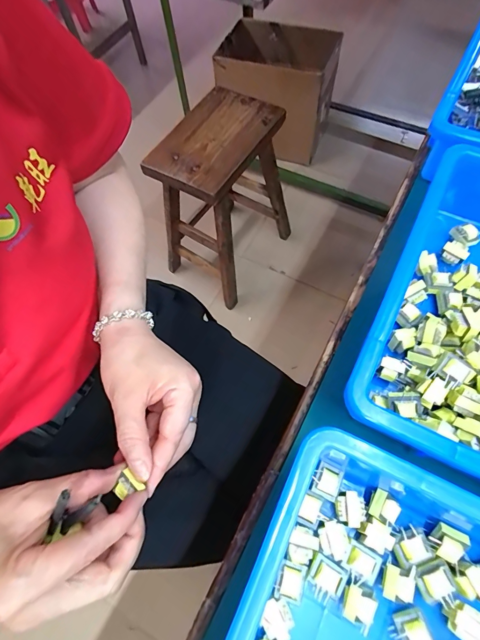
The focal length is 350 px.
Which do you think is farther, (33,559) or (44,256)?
(44,256)

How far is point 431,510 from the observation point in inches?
8.22

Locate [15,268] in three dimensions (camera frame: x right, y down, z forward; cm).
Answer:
(-13.9, -3.2, 21.5)

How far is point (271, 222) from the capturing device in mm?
1201

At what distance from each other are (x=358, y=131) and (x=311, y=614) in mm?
1589

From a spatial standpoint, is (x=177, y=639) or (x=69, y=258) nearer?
(x=69, y=258)

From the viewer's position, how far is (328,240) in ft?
3.838

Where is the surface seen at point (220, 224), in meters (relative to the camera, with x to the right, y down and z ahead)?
(-0.049, -0.236, 0.858)

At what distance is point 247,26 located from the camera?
3.983 ft

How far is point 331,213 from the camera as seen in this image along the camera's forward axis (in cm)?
123.6

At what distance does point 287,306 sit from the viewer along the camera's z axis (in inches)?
43.53

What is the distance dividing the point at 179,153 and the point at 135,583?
1025mm

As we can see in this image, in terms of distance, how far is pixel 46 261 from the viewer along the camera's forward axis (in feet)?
0.746

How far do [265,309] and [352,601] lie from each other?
933mm

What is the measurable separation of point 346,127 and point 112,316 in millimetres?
1499

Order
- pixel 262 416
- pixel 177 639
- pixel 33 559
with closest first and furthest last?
pixel 33 559 → pixel 262 416 → pixel 177 639

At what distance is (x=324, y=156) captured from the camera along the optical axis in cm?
135.2

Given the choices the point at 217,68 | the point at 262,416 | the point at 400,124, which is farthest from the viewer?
the point at 400,124

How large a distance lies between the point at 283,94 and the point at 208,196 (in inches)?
25.43

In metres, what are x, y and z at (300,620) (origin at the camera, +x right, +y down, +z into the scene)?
(0.036, 0.178, 0.205)

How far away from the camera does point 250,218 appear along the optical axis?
1.218m

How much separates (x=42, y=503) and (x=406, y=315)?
11.18 inches
